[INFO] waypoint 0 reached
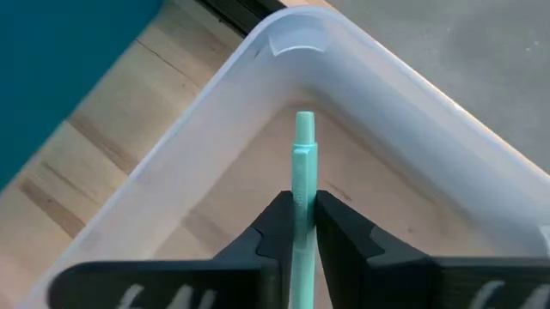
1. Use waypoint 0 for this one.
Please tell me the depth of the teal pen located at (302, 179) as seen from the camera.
0.096 meters
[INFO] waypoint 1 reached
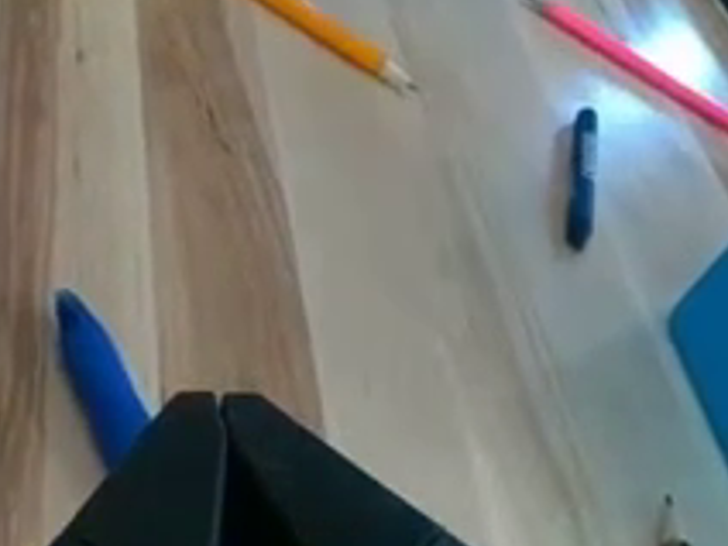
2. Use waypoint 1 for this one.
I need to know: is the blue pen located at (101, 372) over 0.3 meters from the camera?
no
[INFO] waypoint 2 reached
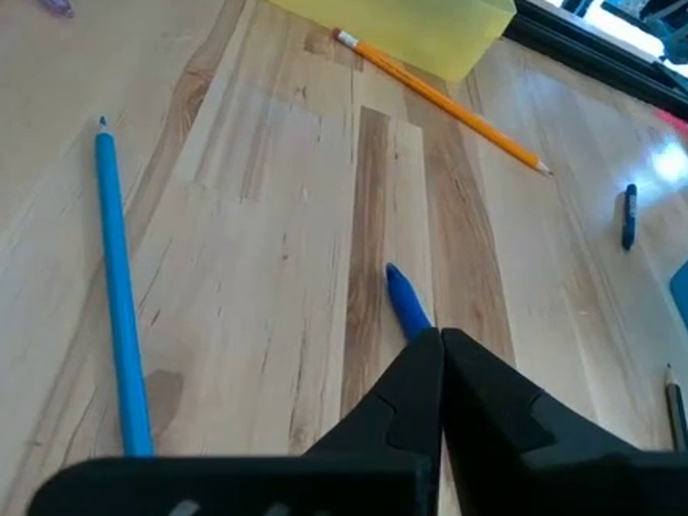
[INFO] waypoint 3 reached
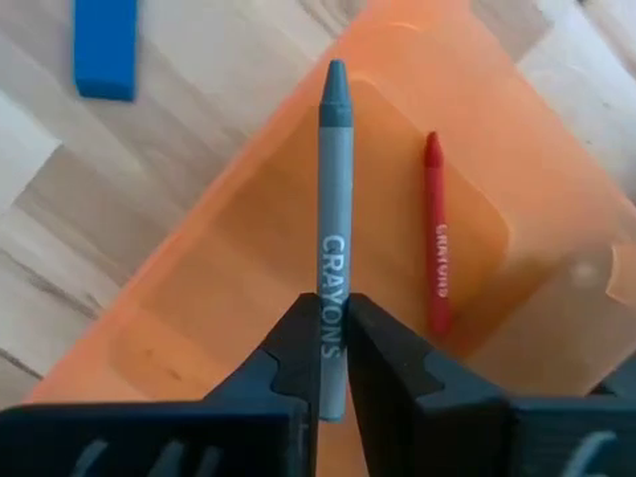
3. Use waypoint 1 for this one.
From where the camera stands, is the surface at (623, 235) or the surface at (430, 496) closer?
the surface at (430, 496)
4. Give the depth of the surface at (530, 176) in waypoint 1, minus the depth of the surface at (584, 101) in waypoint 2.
-0.074 meters
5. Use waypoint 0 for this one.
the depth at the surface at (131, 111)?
0.145 meters
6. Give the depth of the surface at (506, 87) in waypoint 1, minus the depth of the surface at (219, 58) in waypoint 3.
0.274 meters
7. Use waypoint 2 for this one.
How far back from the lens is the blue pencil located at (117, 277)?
0.195 meters
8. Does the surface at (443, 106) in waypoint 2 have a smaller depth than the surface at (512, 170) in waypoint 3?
no
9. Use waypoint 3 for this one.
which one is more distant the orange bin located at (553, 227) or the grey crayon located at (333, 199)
the orange bin
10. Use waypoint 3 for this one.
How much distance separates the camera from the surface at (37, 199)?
0.166 meters
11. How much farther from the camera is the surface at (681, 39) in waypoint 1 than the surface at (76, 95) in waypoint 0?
0.436 meters
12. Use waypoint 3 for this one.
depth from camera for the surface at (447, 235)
0.188 meters
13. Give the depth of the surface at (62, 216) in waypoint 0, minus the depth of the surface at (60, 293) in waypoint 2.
-0.046 meters
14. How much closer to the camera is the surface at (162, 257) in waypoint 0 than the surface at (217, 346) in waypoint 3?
0.050 meters
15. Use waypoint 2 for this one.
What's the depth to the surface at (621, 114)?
0.493 meters
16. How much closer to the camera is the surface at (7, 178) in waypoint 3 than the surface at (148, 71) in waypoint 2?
0.115 meters
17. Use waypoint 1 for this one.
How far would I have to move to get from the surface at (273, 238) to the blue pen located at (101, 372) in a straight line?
0.084 meters
